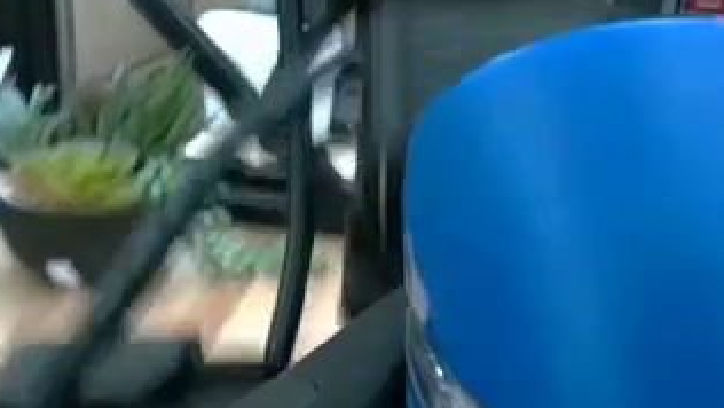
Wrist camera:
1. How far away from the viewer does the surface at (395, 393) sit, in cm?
The camera is 7.6 cm from the surface at (395, 393).
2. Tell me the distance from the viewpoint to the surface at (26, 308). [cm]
Around 45.0 cm.
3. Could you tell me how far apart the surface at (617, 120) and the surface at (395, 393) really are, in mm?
Estimated: 36 mm.
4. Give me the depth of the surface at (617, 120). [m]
It's 0.058 m away.
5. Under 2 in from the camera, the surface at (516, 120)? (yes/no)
no
